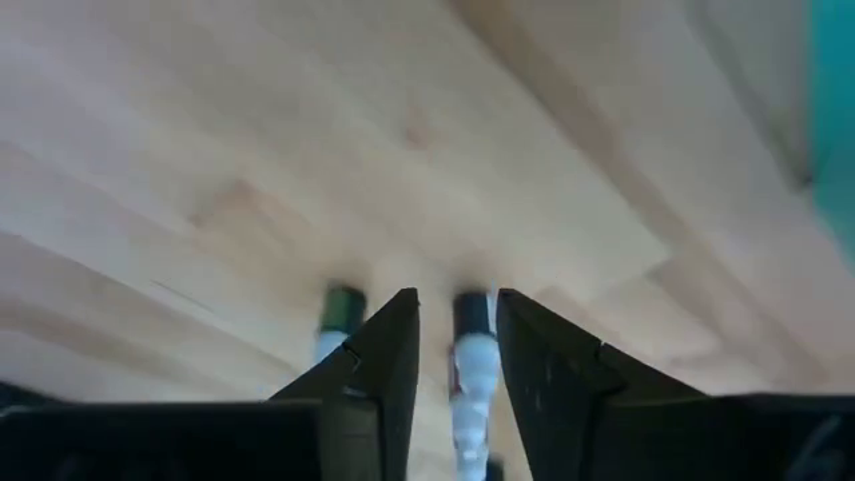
planar fingertip move to the small food coloring bottle seen at 473,350:
right 0.7 cm / down 4.3 cm
axial distance tip to the small food coloring bottle seen at 473,350:
4.6 cm
